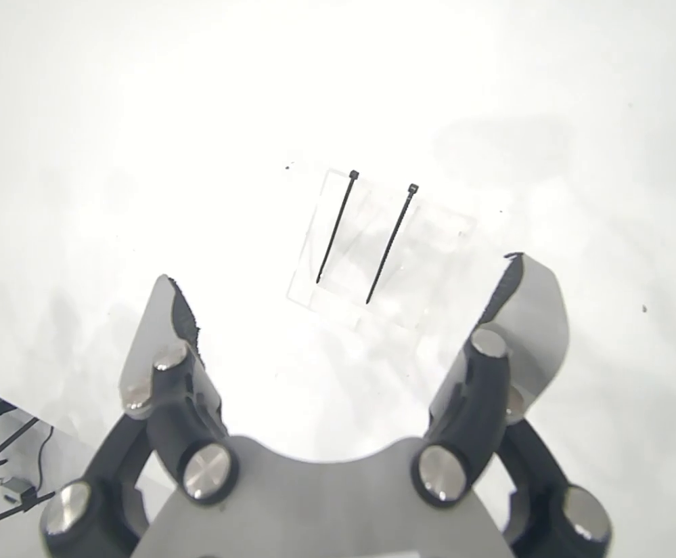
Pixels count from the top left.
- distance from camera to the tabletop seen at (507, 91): 17 centimeters
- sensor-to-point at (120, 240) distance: 31 centimeters
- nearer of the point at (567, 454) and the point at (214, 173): the point at (567, 454)
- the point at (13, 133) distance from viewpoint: 34 centimeters
